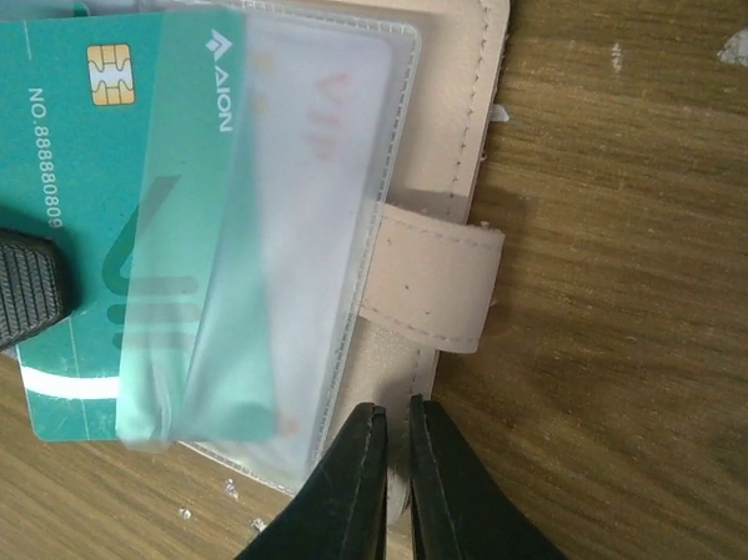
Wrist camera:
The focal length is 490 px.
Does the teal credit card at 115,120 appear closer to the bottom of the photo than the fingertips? no
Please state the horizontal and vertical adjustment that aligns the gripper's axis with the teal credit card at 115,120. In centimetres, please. left: 5.5 cm, up: 5.5 cm
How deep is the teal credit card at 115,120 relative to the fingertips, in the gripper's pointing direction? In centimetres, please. 2.4 cm
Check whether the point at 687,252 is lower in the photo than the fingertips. no
